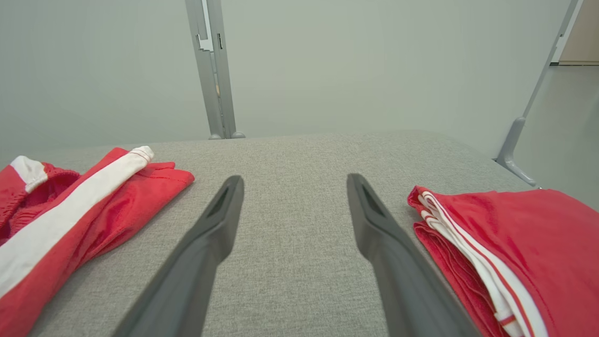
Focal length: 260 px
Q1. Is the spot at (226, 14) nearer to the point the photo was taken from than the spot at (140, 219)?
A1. No.

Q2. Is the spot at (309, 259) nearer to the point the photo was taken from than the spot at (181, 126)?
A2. Yes.

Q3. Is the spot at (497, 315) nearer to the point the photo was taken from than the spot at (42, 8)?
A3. Yes.

